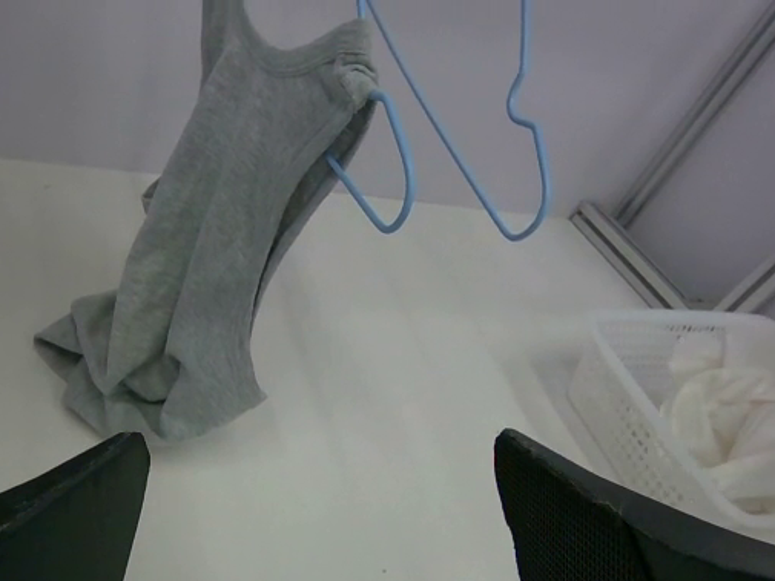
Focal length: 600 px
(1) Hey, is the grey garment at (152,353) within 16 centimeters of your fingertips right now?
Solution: Nope.
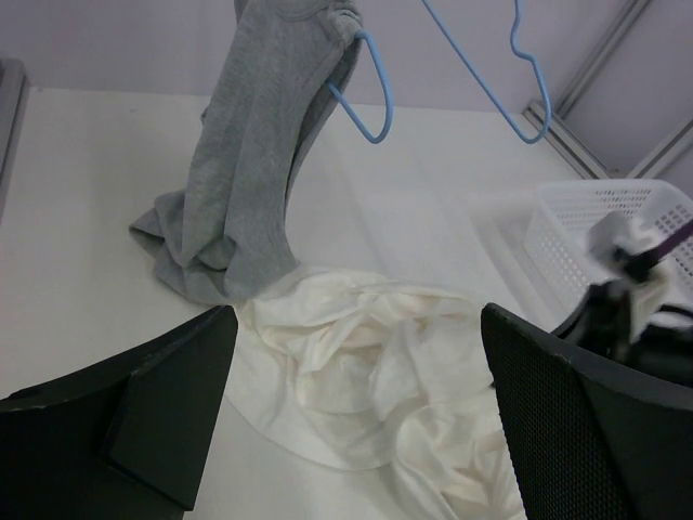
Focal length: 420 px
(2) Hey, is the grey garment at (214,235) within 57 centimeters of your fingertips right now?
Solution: Yep.
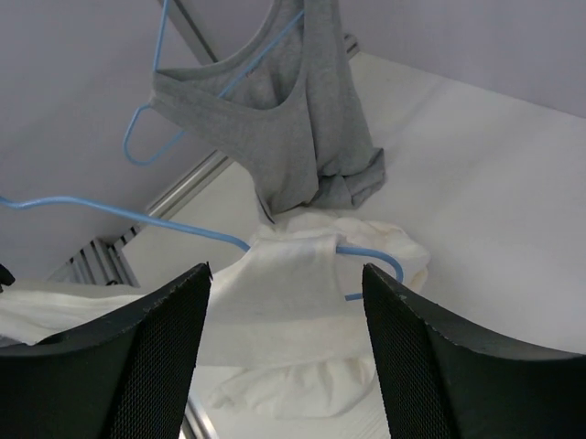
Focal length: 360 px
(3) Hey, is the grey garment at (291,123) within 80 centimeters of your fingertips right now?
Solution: Yep.
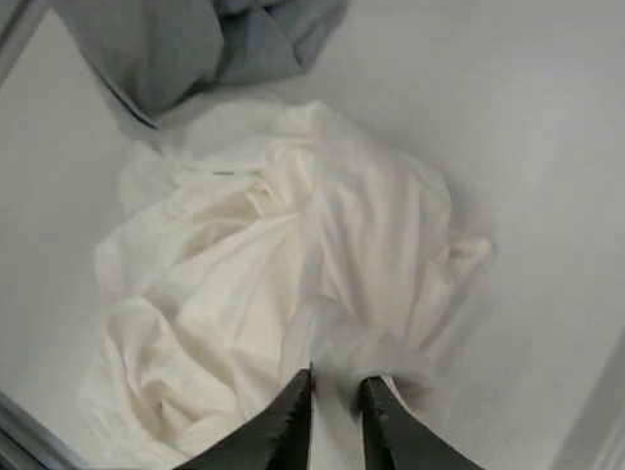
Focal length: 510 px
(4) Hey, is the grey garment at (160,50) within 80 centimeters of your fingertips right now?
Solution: Yep.
